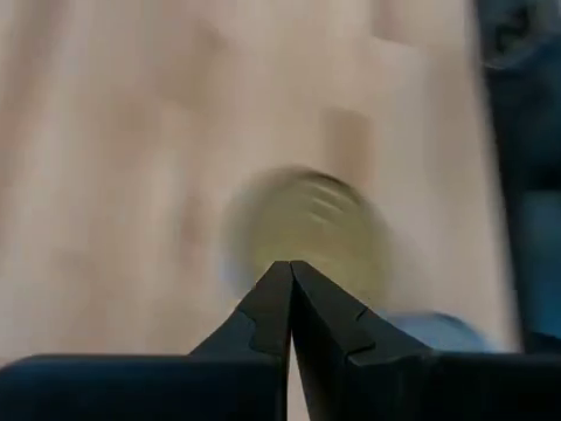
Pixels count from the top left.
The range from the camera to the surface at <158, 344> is 19.8 cm.
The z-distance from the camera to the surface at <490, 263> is 27.4 cm.
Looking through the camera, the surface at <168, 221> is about 21.7 cm away.
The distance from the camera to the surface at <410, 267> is 25.5 cm.
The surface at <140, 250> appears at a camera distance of 20.8 cm.
